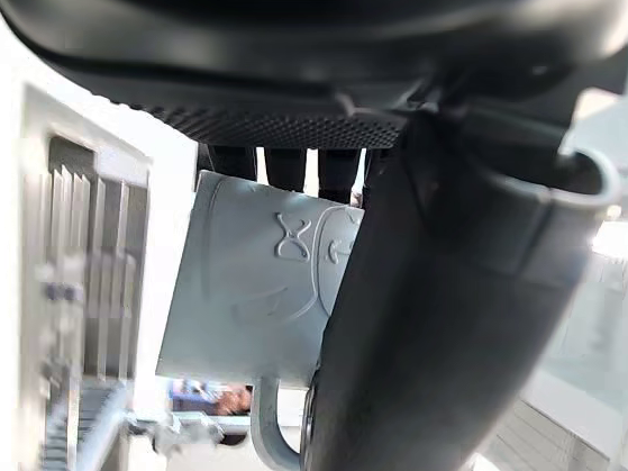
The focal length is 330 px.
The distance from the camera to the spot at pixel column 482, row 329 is 5.1 cm.
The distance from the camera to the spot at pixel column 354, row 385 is 6.1 cm.
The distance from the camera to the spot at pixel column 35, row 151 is 23.2 cm.
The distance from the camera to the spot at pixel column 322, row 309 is 10.6 cm.
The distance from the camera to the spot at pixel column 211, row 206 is 10.4 cm.
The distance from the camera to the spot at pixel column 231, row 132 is 8.3 cm.
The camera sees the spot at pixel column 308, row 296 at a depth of 10.5 cm.
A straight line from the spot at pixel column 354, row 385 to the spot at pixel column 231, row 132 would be 6.3 cm long.
